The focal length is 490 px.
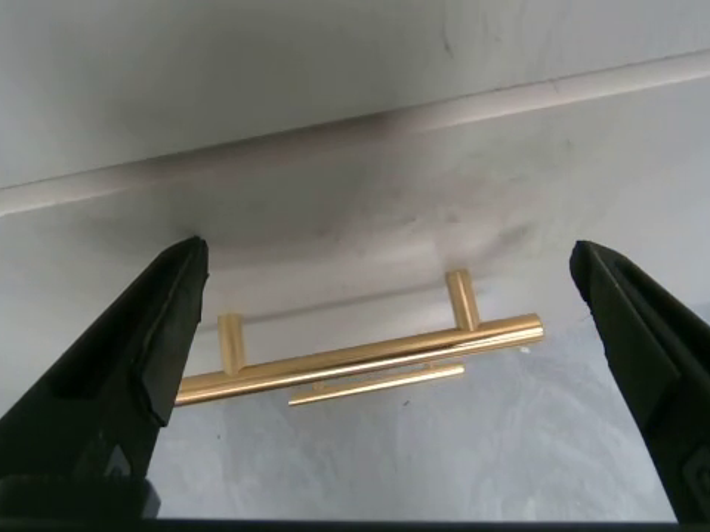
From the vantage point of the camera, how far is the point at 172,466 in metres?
0.626

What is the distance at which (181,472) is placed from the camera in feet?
2.059

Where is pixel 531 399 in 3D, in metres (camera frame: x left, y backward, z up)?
(-0.226, -0.614, -0.172)

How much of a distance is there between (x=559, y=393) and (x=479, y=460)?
0.436ft

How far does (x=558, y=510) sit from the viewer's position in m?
0.575

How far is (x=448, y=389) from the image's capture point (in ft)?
2.059

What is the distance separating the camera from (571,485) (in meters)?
0.581

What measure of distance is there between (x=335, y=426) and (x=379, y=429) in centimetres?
5.8

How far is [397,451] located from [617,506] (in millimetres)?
269

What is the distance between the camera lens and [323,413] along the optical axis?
2.074 ft

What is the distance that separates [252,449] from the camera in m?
0.626

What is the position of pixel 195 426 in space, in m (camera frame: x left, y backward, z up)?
(0.212, -0.645, -0.215)

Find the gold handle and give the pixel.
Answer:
(360,359)

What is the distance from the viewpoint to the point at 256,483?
2.011 feet

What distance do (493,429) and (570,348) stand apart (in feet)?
0.478
